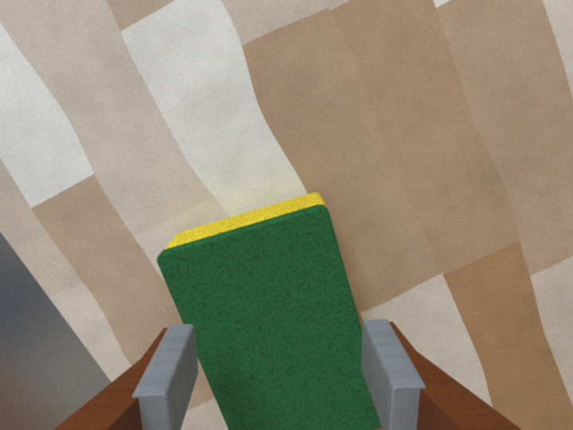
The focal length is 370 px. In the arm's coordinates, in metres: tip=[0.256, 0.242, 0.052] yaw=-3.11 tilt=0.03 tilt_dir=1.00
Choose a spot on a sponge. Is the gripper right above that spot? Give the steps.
Sponge: at (273, 318)
Where the gripper would land: (280, 318)
Gap right in the image ~ -0.003 m
Gap up in the image ~ 0.000 m
Image right, in the arm's axes = (cos(yaw), sin(yaw)) = (cos(-3.11), sin(-3.11)) = (-1.000, -0.032)
Image up, in the arm's axes = (-sin(yaw), cos(yaw)) = (0.032, -1.000)
Move = gap right * image right + gap up * image up = -0.003 * (-1.000, -0.032) + 0.000 * (0.032, -1.000) = (0.003, 0.000) m
New position = tip + move = (0.256, 0.242) + (0.003, 0.000) = (0.259, 0.242) m
Length of the move = sqrt(0.003**2 + 0.000**2) = 0.003 m
Lined up (within 0.02 m)? 0.003 < 0.02, so yes
